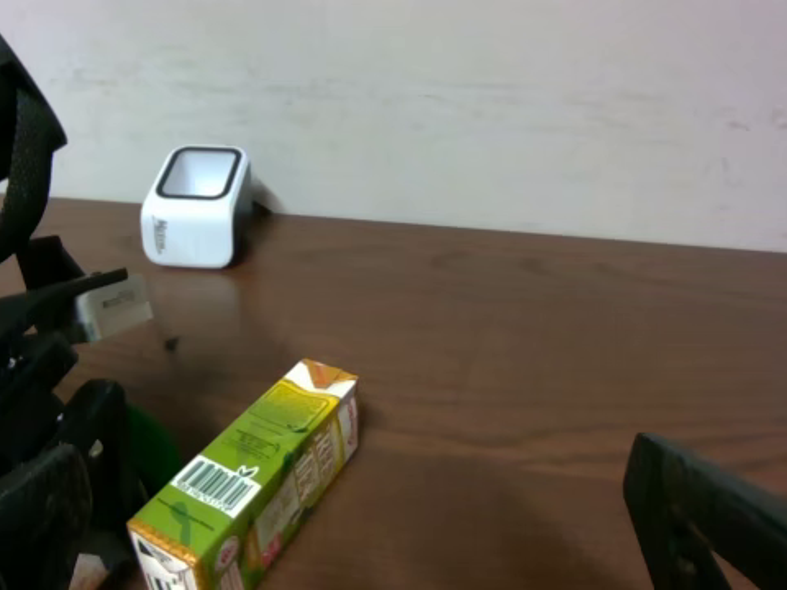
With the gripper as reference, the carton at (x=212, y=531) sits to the left.
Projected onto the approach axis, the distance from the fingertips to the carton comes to 77 millimetres.
